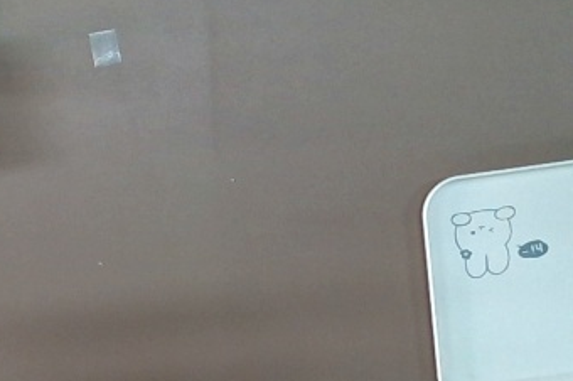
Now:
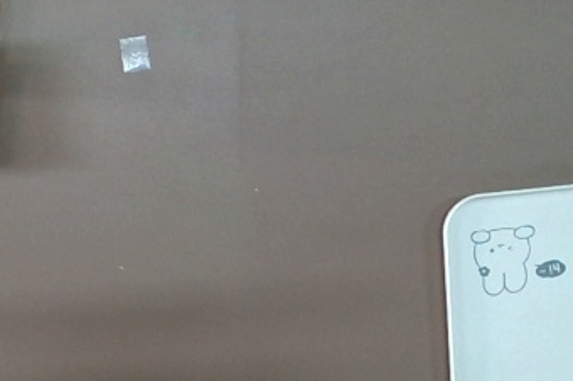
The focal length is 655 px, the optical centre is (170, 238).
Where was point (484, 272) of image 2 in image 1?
[466, 255]
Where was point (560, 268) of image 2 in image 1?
[542, 248]
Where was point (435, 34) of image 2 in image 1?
[407, 16]
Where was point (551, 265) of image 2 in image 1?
[534, 245]
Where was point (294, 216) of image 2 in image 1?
[271, 205]
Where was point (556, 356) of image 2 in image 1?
[543, 337]
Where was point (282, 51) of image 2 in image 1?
[253, 39]
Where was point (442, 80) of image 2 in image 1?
[416, 62]
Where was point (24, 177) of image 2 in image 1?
out of view
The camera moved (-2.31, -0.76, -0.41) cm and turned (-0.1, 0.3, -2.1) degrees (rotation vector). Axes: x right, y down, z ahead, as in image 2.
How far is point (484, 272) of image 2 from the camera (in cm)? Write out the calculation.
Same point in image 1: (466, 255)
Lens distortion: small
Without the rotation = (466, 255) rotated by (0.1, -0.3, 2.1) degrees = (461, 265)
Parallax in x = 461 - 484 = -23 px
Pixels from centre = 461 - 170 = 291 px
Depth = (focal length * move right - pixels from centre * move ahead) / parallax = (655 * (-2.31) - 291 * (-0.41)) / (-23) = (-1513.05 - (-119.31)) / (-23) = -1393.74 / (-23) = 60.6 cm
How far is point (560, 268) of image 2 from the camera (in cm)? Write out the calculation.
Same point in image 1: (542, 248)
Lens distortion: small
Without the rotation = (542, 248) rotated by (0.1, -0.3, 2.1) degrees = (537, 260)
Parallax in x = 537 - 560 = -23 px
Pixels from centre = 537 - 170 = 367 px
Depth = (focal length * move right - pixels from centre * move ahead) / parallax = (655 * (-2.31) - 367 * (-0.41)) / (-23) = (-1513.05 - (-150.47)) / (-23) = -1362.58 / (-23) = 59.2 cm
